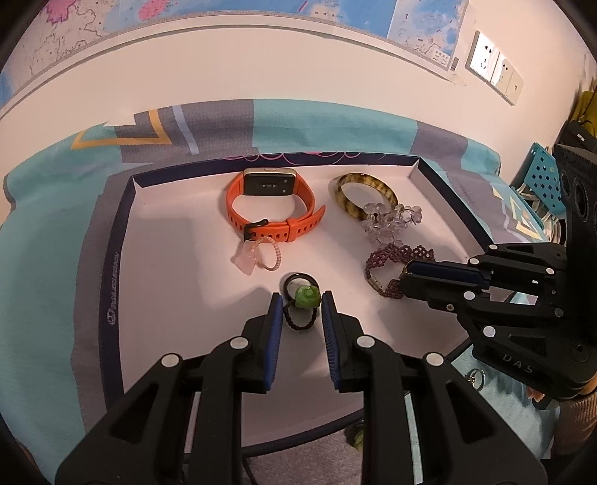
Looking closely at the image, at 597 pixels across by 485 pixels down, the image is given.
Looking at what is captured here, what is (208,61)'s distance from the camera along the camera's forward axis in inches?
6.98

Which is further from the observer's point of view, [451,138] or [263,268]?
[451,138]

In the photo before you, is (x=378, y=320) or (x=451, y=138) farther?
(x=451, y=138)

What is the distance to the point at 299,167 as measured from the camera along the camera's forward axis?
0.640 feet

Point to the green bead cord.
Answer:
[303, 299]

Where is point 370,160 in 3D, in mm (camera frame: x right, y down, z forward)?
(71, -81, 216)

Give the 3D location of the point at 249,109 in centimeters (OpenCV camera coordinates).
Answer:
(-5.8, -14.8, 22.4)

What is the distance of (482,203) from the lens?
26.3 centimetres

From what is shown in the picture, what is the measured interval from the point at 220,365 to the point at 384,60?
13.81 inches

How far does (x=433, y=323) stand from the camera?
0.137m

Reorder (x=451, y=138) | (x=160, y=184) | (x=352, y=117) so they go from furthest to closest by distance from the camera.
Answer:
1. (x=451, y=138)
2. (x=352, y=117)
3. (x=160, y=184)

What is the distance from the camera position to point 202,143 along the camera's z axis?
0.235 m

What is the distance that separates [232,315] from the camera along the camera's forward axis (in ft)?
0.399

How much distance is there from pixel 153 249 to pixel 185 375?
10.4 centimetres

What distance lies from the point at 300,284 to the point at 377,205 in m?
0.093

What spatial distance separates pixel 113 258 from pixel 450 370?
0.172 meters

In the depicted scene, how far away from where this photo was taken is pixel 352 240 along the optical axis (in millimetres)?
172

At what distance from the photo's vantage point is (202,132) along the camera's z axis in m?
0.224
